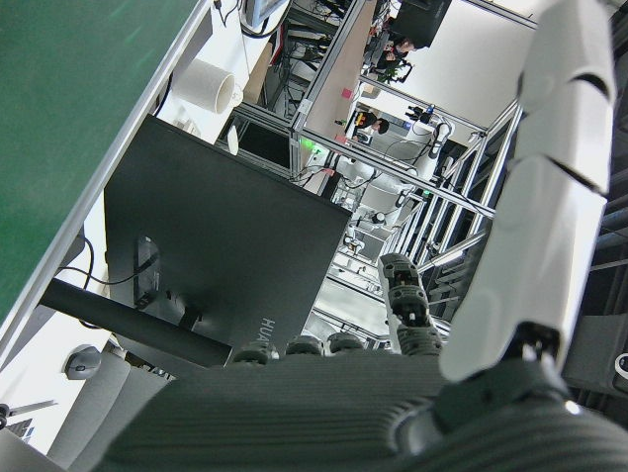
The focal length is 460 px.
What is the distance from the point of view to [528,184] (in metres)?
0.080

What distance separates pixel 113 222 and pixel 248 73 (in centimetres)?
75.9

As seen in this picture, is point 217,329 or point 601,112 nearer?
point 601,112

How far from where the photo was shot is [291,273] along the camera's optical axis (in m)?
0.573

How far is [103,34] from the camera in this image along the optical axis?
208 mm

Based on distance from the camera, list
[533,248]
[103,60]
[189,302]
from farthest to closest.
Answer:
[189,302] > [103,60] > [533,248]

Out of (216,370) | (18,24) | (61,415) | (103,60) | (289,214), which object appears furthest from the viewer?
(61,415)

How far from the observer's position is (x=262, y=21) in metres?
1.101

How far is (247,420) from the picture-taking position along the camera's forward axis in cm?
8.4

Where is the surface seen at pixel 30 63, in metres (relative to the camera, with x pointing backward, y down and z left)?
(-0.181, -0.068, 0.112)

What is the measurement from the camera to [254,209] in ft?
1.763

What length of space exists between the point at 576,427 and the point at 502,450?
1.1 cm

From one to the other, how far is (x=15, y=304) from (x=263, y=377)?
0.627ft

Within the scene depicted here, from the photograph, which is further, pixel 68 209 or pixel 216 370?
pixel 68 209

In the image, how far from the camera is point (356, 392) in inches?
3.51

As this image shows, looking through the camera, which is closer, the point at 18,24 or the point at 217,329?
the point at 18,24

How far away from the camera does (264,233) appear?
551 mm

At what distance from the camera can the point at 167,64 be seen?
0.265 m

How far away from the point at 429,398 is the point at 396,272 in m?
0.128

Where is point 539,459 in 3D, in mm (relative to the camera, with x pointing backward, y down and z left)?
(-63, 31, -31)

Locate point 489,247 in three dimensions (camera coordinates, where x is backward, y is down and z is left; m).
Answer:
(-0.083, 0.002, -0.032)

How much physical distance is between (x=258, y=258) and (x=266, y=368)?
0.481m
